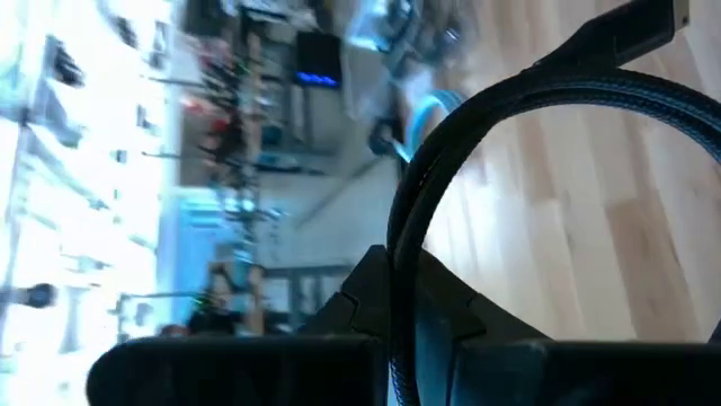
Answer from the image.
Give an estimate of the distance between point (167, 316) and point (334, 307). Give it in centimeters. Roughly is fine. About 405 centimetres.
Please tell me the depth of point (334, 307) as seen from the camera. Give it in centimeters. Roughly is fine. About 7 centimetres from the camera.
I want to know how far point (152, 264) is from the camera. Give it in centimeters. Roughly is fine. I'd estimate 356 centimetres.
